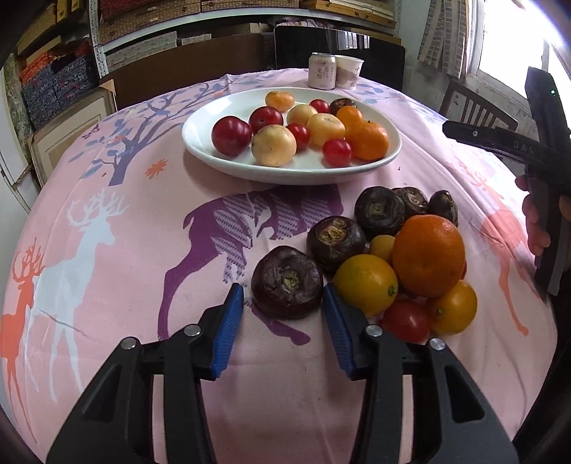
The camera's distance to the surface at x=372, y=87 comes out to 44.2 centimetres.
For the big orange at x=429, y=255 versus the dark purple fruit at x=287, y=281, closer to the camera is the big orange.
Of the yellow fruit at x=365, y=285 and the surface at x=285, y=90, the shallower in depth is the yellow fruit at x=365, y=285.
The distance separating the big orange at x=429, y=255 and the pink tablecloth at x=142, y=214 is roughly 22.2 centimetres.
Comparing how far the surface at x=364, y=325 and the pink tablecloth at x=142, y=214 are from the camera, the nearer is the surface at x=364, y=325.
Seen from the camera, the surface at x=138, y=217 lies further off than the surface at x=137, y=327 by about 6.1 centimetres.
Of the surface at x=359, y=107 and the surface at x=399, y=314, the more remote from the camera is the surface at x=359, y=107.
The dark purple fruit at x=287, y=281 and the yellow fruit at x=365, y=285 are 4.2 centimetres apart.
